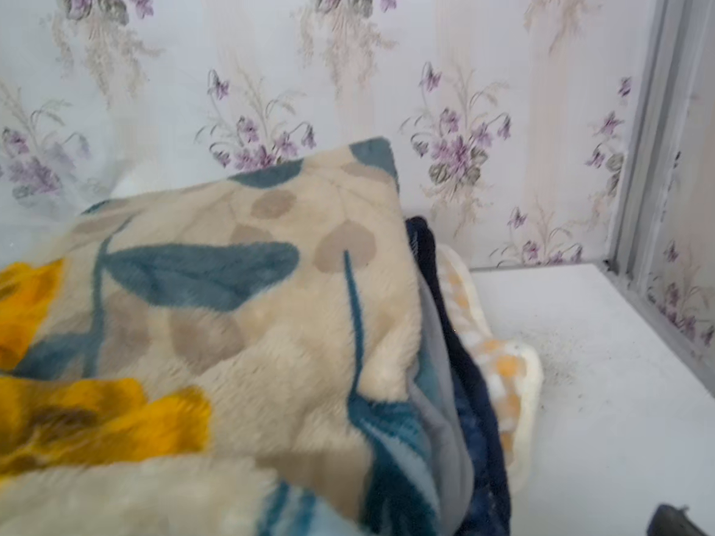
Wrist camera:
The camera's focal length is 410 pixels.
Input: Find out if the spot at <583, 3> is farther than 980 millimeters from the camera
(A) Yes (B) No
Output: B
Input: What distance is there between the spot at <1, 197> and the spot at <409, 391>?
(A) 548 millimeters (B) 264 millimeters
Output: A
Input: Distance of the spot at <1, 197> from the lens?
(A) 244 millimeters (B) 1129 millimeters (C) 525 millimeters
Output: C
